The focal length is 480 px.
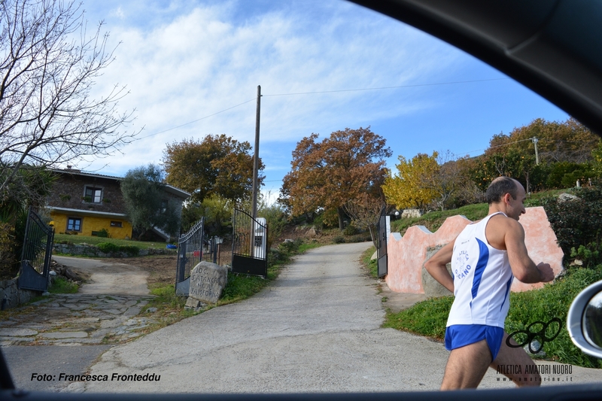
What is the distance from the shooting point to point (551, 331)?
14.6 ft

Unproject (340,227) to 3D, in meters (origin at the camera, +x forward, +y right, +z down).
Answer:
(34.69, 2.88, 1.97)

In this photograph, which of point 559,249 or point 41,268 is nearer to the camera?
point 559,249

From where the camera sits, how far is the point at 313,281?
44.5 ft

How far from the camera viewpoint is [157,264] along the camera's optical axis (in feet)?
68.9

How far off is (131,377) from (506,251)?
14.2 feet

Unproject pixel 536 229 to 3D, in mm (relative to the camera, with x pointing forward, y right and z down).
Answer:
(8141, 4023, 489)

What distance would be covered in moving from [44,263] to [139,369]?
26.8 ft

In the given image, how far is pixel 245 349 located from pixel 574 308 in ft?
17.6

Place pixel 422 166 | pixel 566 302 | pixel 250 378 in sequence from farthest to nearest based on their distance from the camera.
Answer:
pixel 422 166 > pixel 566 302 > pixel 250 378

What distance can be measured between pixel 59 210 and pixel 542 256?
32341mm

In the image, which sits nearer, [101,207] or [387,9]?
[387,9]

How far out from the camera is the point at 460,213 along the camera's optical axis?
16.1m

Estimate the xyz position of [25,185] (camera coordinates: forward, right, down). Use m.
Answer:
(10.21, -5.92, -0.32)

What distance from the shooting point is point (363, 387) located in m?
4.61

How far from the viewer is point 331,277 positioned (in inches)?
562

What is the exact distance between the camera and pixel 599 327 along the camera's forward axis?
1.38m

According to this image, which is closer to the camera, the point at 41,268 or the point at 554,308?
the point at 554,308

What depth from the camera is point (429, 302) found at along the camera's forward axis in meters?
8.40

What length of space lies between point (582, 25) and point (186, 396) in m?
1.14

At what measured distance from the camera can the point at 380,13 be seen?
3.90 feet

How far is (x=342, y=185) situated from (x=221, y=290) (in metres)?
23.7

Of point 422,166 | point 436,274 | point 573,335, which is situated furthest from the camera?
point 422,166
